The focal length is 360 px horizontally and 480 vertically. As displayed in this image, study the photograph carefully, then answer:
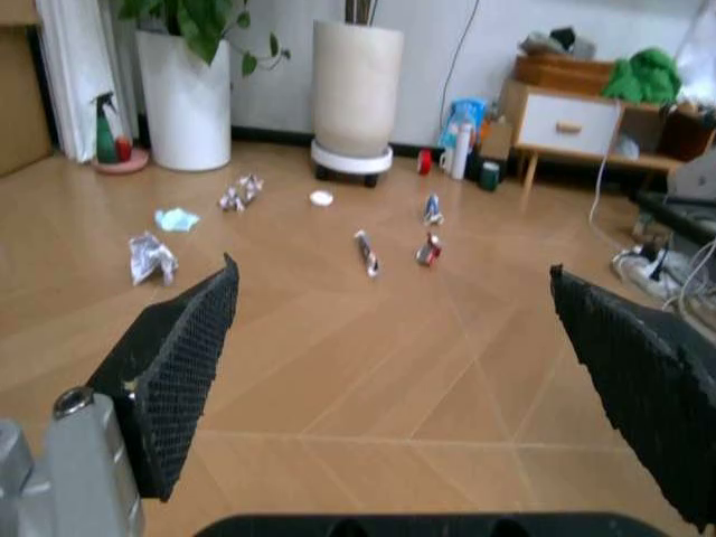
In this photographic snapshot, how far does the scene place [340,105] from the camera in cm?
152.5

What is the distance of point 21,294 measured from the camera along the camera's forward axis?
86.8 centimetres

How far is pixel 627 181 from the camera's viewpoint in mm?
2119

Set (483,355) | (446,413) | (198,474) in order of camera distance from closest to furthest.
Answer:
(198,474) < (446,413) < (483,355)

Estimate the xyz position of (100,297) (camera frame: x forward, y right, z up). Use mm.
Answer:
(893, -641, -50)

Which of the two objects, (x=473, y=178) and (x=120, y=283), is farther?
(x=473, y=178)

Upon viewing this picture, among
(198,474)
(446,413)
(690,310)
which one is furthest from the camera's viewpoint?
(690,310)

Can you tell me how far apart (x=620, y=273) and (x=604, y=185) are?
1101 mm

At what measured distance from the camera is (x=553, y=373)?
2.819 ft

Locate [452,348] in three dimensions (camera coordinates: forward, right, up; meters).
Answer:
(0.889, 0.241, -0.145)

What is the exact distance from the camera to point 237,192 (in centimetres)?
138.8

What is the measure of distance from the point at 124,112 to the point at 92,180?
1.279 feet

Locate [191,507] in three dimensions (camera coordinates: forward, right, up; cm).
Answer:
(54.3, -24.9, -27.1)

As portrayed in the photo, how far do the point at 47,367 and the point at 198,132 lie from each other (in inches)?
40.65

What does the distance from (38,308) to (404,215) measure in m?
1.170

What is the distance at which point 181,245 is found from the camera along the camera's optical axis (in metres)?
1.121

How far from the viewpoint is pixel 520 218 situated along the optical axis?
1.600 metres

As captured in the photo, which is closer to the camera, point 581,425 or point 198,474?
point 198,474

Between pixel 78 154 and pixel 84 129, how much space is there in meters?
0.085

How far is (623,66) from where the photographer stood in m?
1.863

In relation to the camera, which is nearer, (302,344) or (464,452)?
(464,452)

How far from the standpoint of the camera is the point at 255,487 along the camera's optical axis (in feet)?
1.895

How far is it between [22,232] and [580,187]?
8.257 feet
